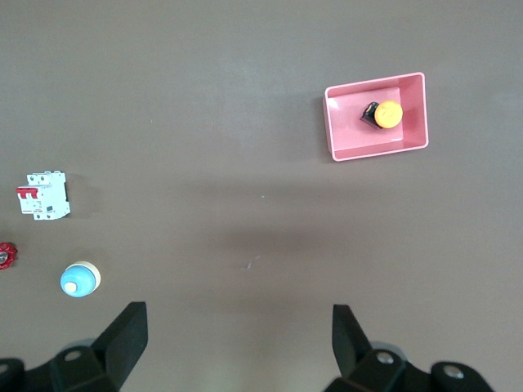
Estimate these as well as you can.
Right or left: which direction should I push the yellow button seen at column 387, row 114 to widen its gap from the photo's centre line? Right.
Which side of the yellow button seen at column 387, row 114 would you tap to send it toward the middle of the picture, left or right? Right.
